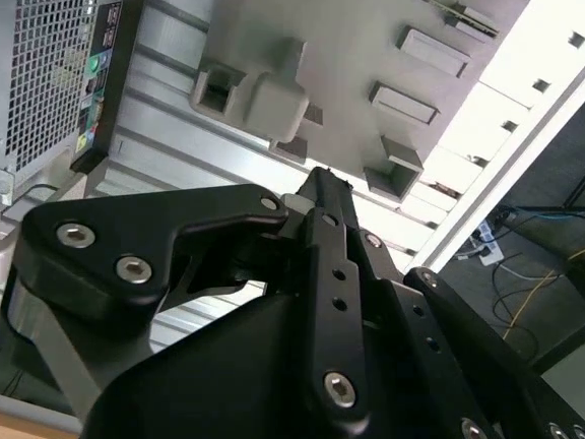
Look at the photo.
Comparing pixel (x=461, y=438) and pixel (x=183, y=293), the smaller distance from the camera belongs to pixel (x=461, y=438).
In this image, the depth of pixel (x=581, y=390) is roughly 153 cm.
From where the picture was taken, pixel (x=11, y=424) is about 86 cm away.
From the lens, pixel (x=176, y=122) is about 37 cm away.
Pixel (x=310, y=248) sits 10 cm from the camera.
